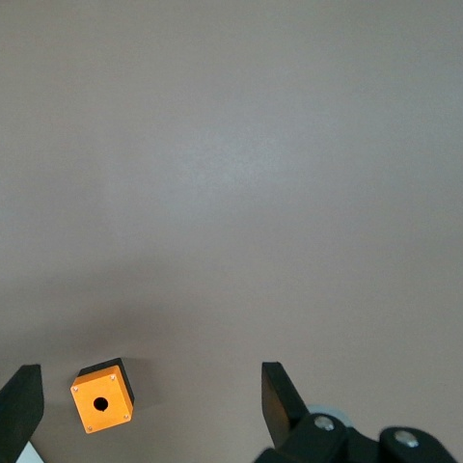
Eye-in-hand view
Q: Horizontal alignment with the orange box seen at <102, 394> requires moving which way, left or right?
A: left
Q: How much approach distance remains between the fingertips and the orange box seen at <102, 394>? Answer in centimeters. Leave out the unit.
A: 37.2
